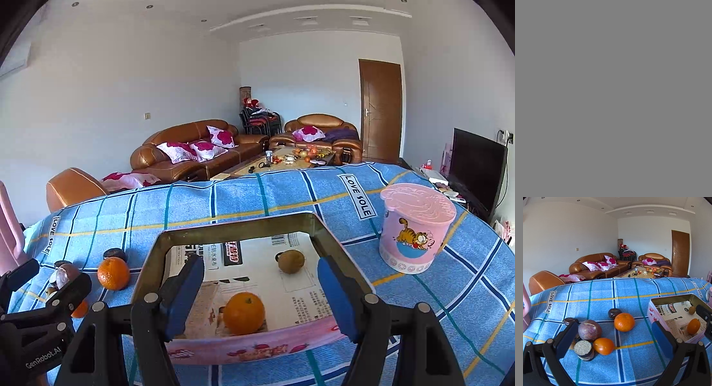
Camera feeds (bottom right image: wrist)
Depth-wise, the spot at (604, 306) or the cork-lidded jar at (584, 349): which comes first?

cork-lidded jar at (584, 349)

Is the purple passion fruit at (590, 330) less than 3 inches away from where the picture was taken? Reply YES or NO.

NO.

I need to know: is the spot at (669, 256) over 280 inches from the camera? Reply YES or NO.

NO.

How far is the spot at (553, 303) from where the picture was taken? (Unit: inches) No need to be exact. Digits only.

10

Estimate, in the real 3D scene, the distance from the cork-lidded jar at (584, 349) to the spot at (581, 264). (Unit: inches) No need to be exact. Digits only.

93

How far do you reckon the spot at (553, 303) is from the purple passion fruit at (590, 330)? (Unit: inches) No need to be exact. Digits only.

8

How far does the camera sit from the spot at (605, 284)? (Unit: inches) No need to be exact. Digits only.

12

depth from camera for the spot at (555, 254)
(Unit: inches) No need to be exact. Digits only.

67

